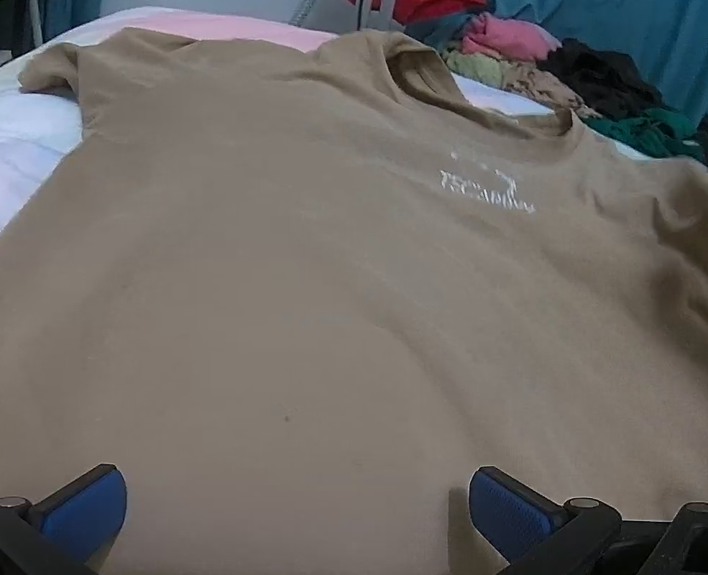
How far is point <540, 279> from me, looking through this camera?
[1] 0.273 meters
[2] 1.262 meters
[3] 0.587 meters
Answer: [1] 0.273 meters
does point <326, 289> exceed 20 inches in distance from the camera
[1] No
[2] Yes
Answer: [1] No
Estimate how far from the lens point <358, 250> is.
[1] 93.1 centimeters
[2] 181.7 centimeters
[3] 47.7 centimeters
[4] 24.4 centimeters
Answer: [4] 24.4 centimeters
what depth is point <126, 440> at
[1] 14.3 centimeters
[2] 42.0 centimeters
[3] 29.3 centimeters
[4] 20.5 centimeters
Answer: [1] 14.3 centimeters
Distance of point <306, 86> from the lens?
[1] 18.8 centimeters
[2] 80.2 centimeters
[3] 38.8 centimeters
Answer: [3] 38.8 centimeters
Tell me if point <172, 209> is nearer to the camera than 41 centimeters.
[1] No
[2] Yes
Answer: [2] Yes
